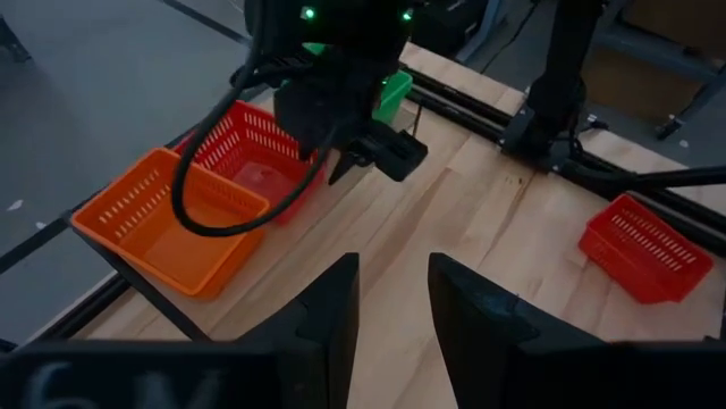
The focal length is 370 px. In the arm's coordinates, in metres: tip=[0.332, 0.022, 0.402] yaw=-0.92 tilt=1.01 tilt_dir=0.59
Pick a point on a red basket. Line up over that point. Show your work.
Red basket: at (247, 151)
Going straight down, the gripper lands: below the picture
Gap right in the picture ≈ -0.146 m
Gap up in the picture ≈ 0.316 m
Picture right, in the arm's axes = (cos(yaw), sin(yaw)) = (cos(-0.92), sin(-0.92)) = (0.606, -0.796)
Picture up, in the arm's axes = (-sin(yaw), cos(yaw)) = (0.796, 0.606)
Move = gap right × picture right + gap up × picture up = -0.146 × (0.606, -0.796) + 0.316 × (0.796, 0.606) = (0.163, 0.308) m
Target = tip + move = (0.332, 0.022) + (0.163, 0.308) = (0.495, 0.330) m
Distance to move = √(0.163² + 0.308²) = 0.348 m
Lined up to begin with (within 0.02 m)? 0.348 ≥ 0.02, so no
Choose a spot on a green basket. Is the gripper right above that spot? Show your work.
Green basket: at (397, 89)
Going straight down, the gripper lands: below the picture
Gap right in the picture ≈ 0.050 m
Gap up in the picture ≈ 0.366 m
Picture right, in the arm's axes = (cos(yaw), sin(yaw)) = (cos(-0.92), sin(-0.92)) = (0.606, -0.796)
Picture up, in the arm's axes = (-sin(yaw), cos(yaw)) = (0.796, 0.606)
Move = gap right × picture right + gap up × picture up = 0.050 × (0.606, -0.796) + 0.366 × (0.796, 0.606) = (0.322, 0.182) m
Target = tip + move = (0.332, 0.022) + (0.322, 0.182) = (0.654, 0.204) m
Distance to move = √(0.322² + 0.182²) = 0.370 m
Lined up (within 0.02 m)? 0.370 ≥ 0.02, so no
